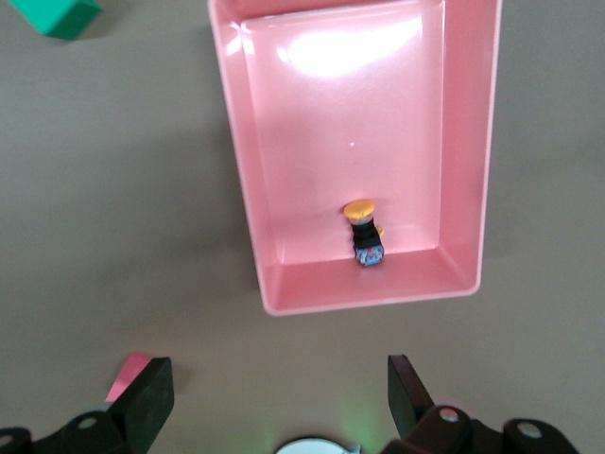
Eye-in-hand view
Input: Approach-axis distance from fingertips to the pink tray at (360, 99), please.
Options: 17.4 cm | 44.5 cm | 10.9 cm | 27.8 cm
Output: 27.8 cm
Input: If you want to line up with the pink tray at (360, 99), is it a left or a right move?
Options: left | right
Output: right
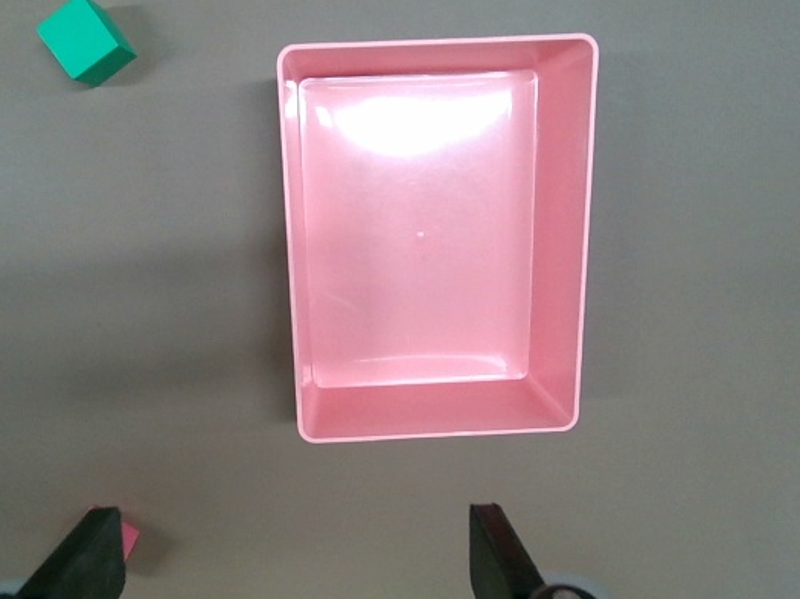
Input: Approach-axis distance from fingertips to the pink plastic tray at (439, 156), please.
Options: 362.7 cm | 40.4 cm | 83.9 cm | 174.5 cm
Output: 40.4 cm
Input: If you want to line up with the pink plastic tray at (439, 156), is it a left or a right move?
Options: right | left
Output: right
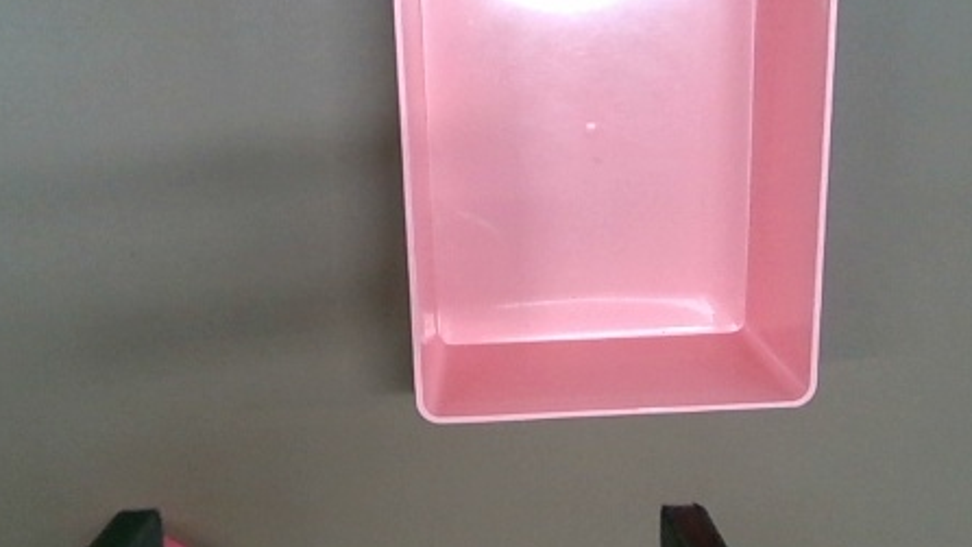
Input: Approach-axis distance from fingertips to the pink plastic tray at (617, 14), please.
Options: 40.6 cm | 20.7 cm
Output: 40.6 cm
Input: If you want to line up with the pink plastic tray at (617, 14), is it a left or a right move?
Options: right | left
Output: right
